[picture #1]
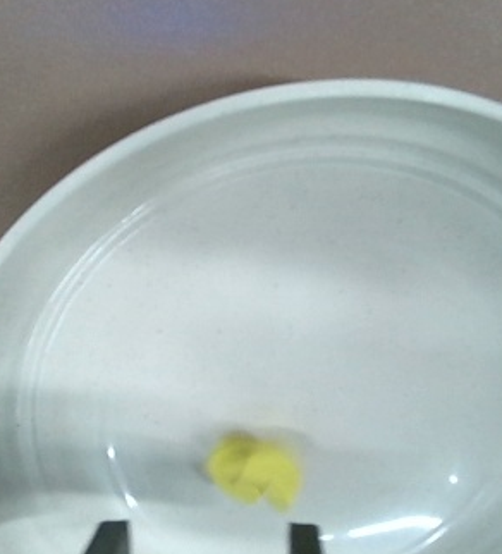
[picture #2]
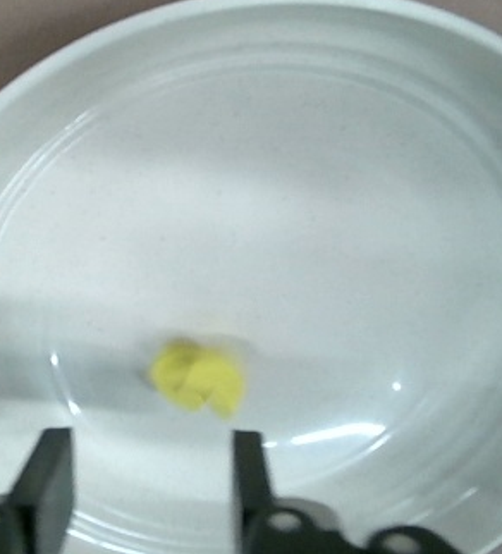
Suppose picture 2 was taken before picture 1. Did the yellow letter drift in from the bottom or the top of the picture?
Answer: the top
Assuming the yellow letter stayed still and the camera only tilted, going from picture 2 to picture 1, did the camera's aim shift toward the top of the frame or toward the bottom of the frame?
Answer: toward the top of the frame
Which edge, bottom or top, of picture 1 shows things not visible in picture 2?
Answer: top
